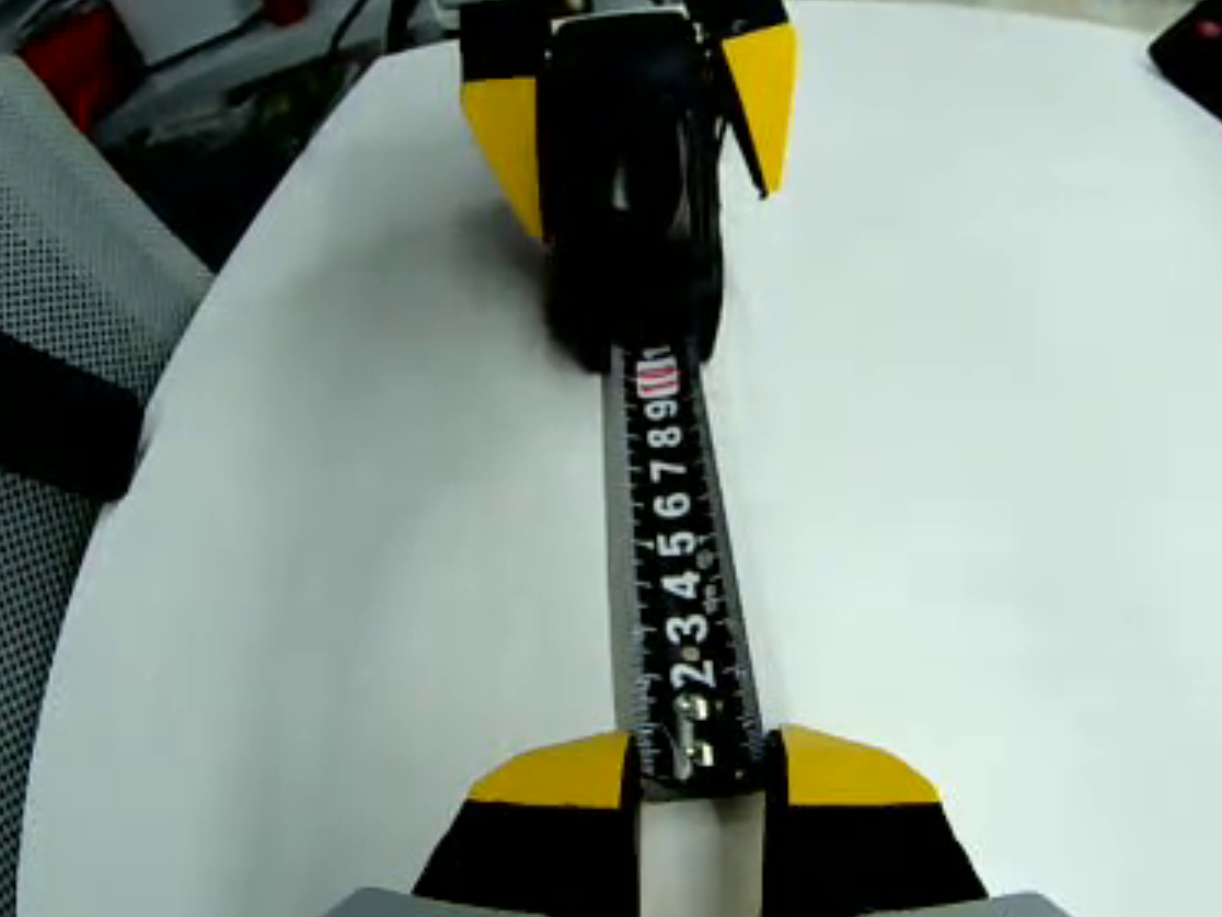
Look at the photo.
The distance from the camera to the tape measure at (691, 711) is 12 centimeters.
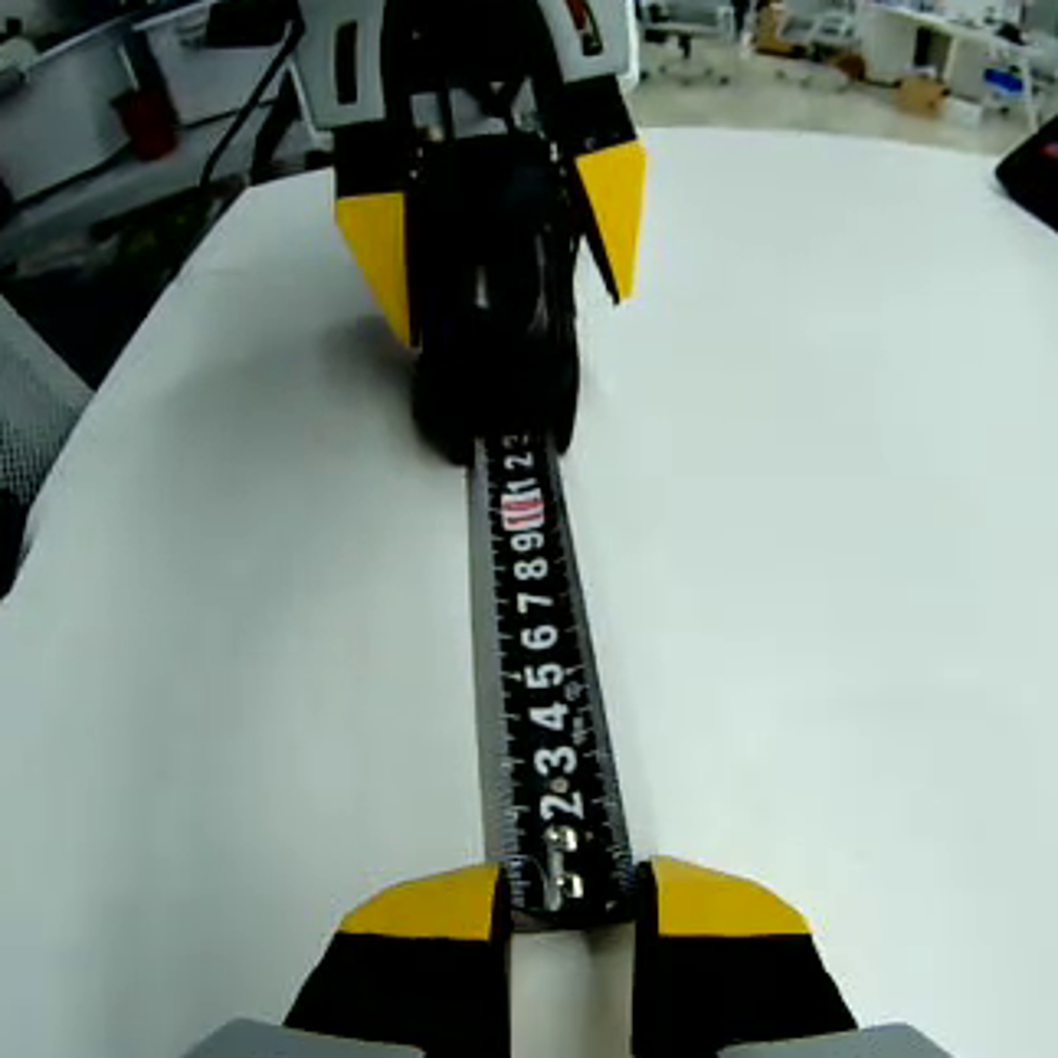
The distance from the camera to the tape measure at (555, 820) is 12 centimeters.
